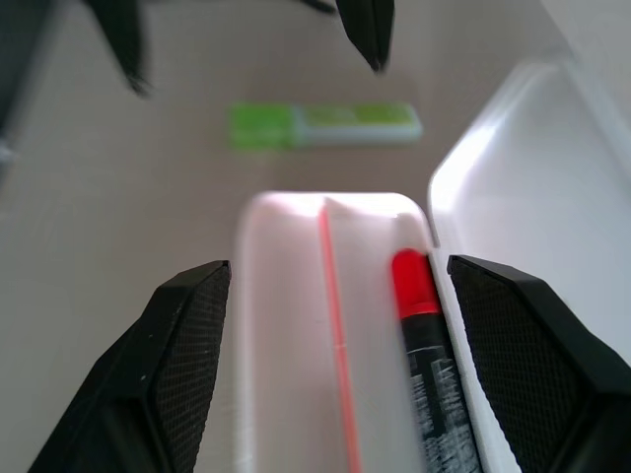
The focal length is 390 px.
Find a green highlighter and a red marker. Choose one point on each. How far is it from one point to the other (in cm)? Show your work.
Green highlighter: pixel (259, 125), depth ≈ 21.3 cm
Red marker: pixel (444, 426), depth ≈ 14.8 cm
Offset across the image ≈ 15.6 cm
Depth offset = 21.3 - 14.8 = 6.5 cm
Straight-line distance = √(offset across the image² + depth offset²) = √(15.6² + 6.5²) = 16.9 cm
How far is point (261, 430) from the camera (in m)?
0.153
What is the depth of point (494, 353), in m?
0.080
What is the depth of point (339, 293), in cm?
18.1
